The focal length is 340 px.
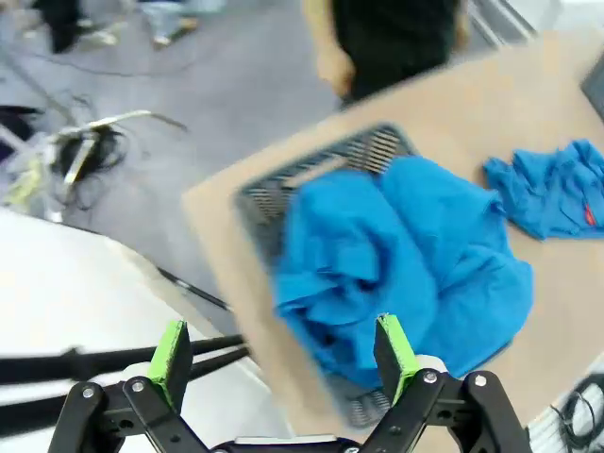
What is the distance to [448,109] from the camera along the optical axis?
526 millimetres

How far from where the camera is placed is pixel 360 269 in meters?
0.305

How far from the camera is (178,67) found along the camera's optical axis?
5.392 ft

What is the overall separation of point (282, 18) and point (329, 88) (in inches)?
22.97

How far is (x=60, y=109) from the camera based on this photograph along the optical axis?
1.189 metres

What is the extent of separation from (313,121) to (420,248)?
1284mm

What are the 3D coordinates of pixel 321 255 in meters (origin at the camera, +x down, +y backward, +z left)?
(0.023, -0.347, -0.026)

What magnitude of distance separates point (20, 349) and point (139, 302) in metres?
0.644

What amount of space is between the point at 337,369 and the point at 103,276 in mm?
1040

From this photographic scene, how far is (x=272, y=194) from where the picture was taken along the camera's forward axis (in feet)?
1.399

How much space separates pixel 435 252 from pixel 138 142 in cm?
161.2

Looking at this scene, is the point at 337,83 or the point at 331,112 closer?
the point at 337,83

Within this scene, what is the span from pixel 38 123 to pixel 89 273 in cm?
141.7

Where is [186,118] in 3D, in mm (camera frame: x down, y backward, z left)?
(-561, -1563, 537)

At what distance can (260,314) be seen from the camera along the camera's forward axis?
472 mm

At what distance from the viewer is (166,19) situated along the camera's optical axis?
60.93 inches

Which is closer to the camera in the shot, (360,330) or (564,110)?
(360,330)

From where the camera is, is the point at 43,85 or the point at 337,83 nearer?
the point at 337,83

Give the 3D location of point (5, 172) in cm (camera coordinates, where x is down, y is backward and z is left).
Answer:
(-36.0, -148.8, 173.3)

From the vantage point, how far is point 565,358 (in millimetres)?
412

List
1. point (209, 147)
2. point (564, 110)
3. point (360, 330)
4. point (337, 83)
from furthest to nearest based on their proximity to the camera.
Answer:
point (209, 147) > point (337, 83) > point (564, 110) > point (360, 330)

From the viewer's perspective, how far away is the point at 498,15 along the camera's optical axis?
5.376 feet

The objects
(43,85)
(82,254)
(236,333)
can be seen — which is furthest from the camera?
(43,85)
